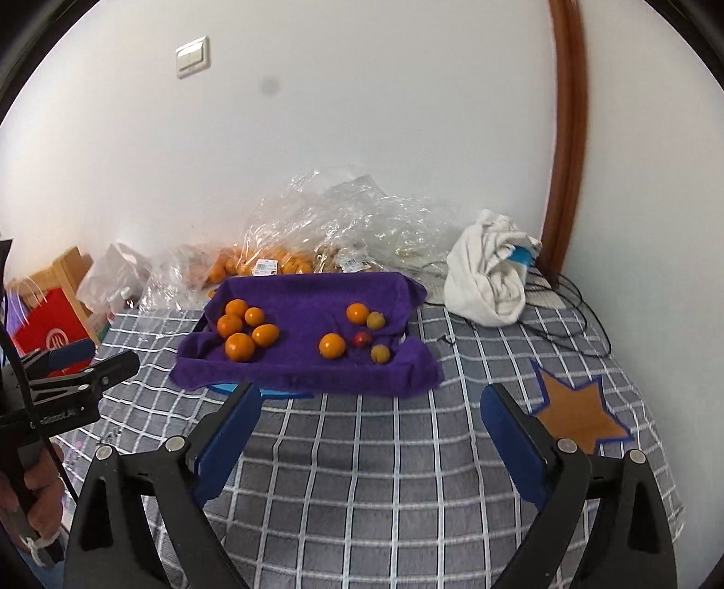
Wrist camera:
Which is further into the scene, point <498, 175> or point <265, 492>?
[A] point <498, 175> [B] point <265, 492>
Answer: A
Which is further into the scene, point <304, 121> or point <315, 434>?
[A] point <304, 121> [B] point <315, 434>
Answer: A
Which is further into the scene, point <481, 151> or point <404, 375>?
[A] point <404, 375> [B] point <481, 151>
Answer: B
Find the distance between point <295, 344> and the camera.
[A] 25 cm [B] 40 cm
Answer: B
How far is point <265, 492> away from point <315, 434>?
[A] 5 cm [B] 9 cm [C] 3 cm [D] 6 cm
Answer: B
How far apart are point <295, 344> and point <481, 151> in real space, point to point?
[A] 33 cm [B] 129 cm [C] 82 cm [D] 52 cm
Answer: D
